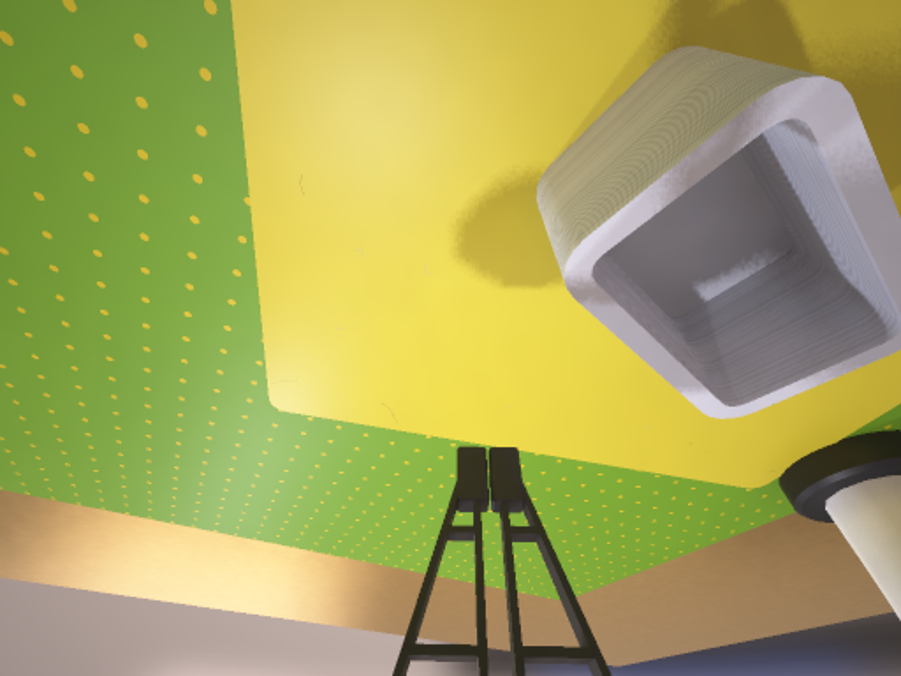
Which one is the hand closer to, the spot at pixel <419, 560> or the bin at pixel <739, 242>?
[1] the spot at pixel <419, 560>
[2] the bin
2
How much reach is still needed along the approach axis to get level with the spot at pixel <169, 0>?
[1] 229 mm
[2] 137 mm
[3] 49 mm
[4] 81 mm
4
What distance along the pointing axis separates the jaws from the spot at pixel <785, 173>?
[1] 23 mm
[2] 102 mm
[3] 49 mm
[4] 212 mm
3
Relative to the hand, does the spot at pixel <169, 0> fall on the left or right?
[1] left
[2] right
1
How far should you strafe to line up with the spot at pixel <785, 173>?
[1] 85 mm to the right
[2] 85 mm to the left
1
